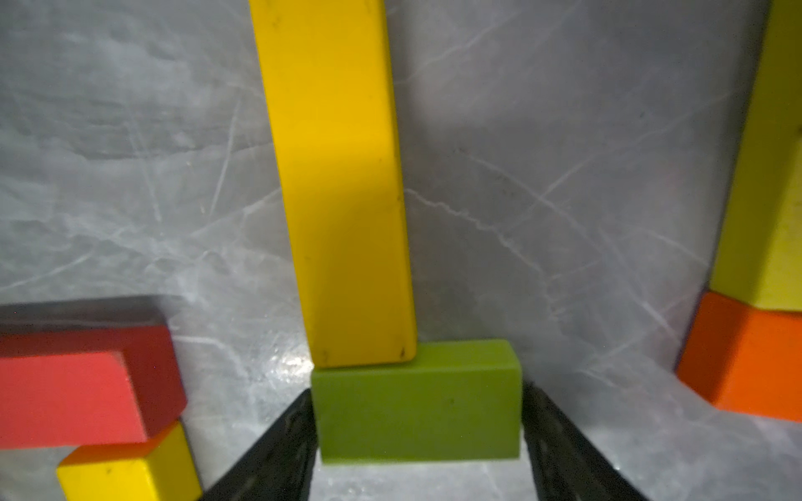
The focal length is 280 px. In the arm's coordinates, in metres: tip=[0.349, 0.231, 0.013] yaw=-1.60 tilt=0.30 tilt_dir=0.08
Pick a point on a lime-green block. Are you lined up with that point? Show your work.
Lime-green block: pixel (416, 403)
Spot straight below the gripper: (410, 406)
Error right in the image ≈ 0.002 m
Error up in the image ≈ 0.011 m
Image right, in the arm's axes = (cos(yaw), sin(yaw)) = (cos(-1.60), sin(-1.60)) = (-0.029, -1.000)
Image up, in the arm's axes = (-sin(yaw), cos(yaw)) = (1.000, -0.029)
Move = error right × image right + error up × image up = 0.002 × (-0.029, -1.000) + 0.011 × (1.000, -0.029) = (0.011, -0.002) m
New position = tip + move = (0.349, 0.231) + (0.011, -0.002) = (0.360, 0.229) m
Distance to move = √(0.011² + (-0.002)²) = 0.011 m
Lined up (within 0.02 m)? 0.011 < 0.02, so yes
